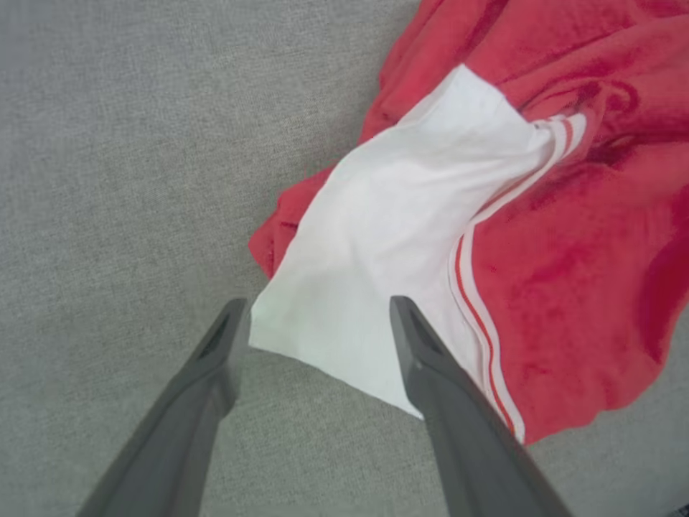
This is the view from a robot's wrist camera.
> closer one? point (x=20, y=333) / point (x=185, y=54)
1. point (x=20, y=333)
2. point (x=185, y=54)
1
> How much distance separates the camera from point (x=31, y=196)?
1. 10.9 cm
2. 16.6 cm
2
> Point (x=171, y=298): less than 30 cm from camera?
1. Yes
2. No
1
> Is distance camera to point (x=303, y=57) smaller than 10 cm?
1. Yes
2. No
2
